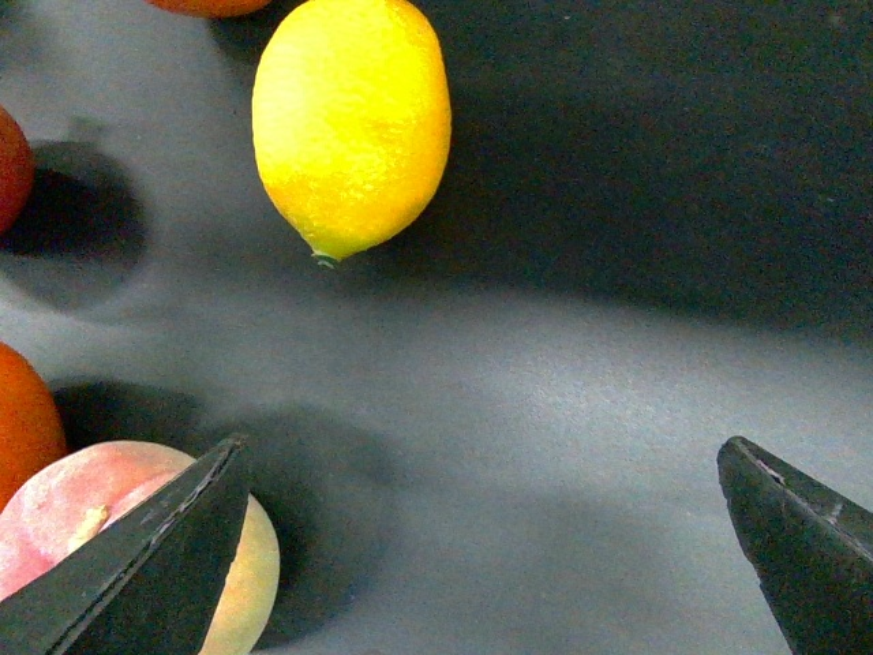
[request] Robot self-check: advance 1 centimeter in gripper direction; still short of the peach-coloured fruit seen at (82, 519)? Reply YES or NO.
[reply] YES
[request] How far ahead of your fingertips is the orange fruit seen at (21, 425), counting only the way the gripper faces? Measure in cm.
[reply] 6.5 centimeters
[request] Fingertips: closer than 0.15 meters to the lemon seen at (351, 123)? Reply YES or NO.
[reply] YES
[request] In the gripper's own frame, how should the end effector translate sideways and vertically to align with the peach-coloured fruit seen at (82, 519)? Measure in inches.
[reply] 4.1 inches left and 1.8 inches down
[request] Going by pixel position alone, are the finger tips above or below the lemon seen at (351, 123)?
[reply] below
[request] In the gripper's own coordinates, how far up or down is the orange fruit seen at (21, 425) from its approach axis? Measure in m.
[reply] 0.047 meters down
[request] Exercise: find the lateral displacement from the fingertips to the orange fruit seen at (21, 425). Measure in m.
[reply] 0.148 meters left
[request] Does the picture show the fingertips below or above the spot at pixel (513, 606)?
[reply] above
